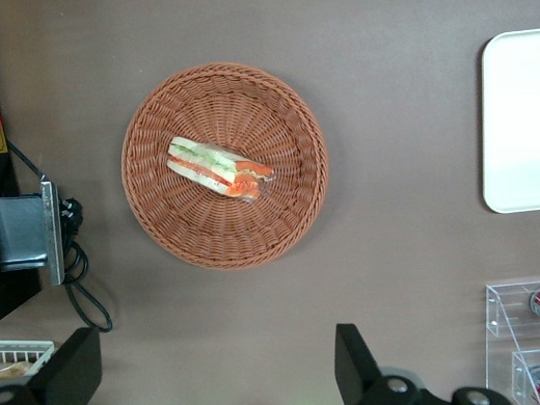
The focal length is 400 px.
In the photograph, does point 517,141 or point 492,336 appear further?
point 492,336

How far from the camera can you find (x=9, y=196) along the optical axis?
1.993ft

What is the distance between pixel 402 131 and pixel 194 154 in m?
0.31

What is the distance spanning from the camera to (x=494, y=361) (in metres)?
0.67

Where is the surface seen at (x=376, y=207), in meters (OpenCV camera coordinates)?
(0.166, 0.007, 0.627)

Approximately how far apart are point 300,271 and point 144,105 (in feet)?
1.14

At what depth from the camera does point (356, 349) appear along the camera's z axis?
0.413ft

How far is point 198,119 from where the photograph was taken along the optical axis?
60.5 cm

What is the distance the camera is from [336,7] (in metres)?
0.57

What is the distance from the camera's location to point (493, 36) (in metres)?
0.57

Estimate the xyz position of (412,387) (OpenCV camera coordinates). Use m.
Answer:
(0.037, 0.049, 0.106)

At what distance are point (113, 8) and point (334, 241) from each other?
48.0 cm

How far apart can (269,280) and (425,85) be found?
15.16 inches

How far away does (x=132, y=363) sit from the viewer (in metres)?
0.70

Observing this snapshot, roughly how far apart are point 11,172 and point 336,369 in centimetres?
63.9

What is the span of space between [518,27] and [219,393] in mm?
744

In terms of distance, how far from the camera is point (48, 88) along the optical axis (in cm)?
60.5

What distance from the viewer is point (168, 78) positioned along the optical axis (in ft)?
1.83

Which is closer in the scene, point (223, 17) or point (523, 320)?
point (223, 17)

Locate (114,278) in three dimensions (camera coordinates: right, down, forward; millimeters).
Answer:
(-255, 125, 666)
